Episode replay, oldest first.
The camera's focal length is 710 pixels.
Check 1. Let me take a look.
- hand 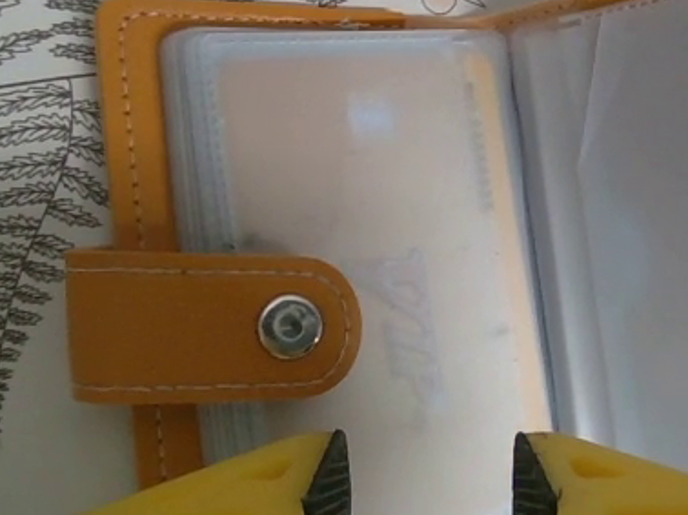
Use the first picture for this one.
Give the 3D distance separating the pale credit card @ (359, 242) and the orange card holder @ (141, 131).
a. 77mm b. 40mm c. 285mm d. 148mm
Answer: b. 40mm
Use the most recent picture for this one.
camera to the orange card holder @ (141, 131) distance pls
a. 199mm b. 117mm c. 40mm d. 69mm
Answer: b. 117mm
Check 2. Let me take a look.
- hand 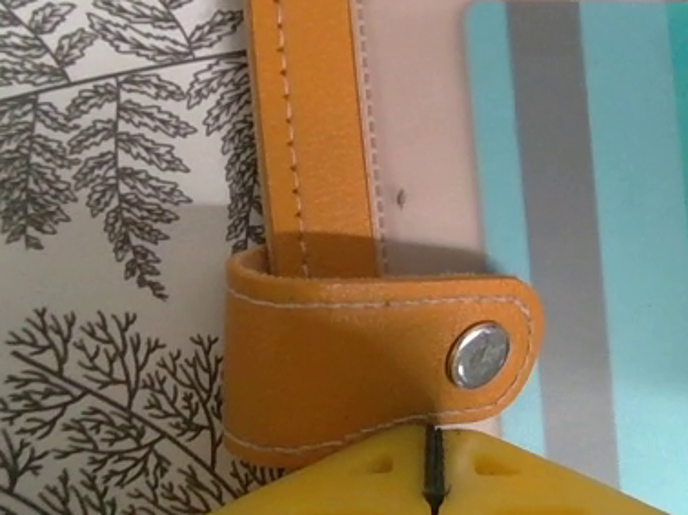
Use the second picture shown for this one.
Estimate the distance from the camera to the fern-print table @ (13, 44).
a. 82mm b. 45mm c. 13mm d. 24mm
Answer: a. 82mm
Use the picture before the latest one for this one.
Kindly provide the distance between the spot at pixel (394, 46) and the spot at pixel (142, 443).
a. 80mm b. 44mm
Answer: a. 80mm
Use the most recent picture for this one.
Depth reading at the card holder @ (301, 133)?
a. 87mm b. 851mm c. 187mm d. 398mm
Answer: a. 87mm
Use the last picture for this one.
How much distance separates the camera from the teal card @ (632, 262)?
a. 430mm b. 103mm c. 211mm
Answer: b. 103mm
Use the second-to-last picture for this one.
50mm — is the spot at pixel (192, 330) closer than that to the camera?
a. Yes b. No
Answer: b. No
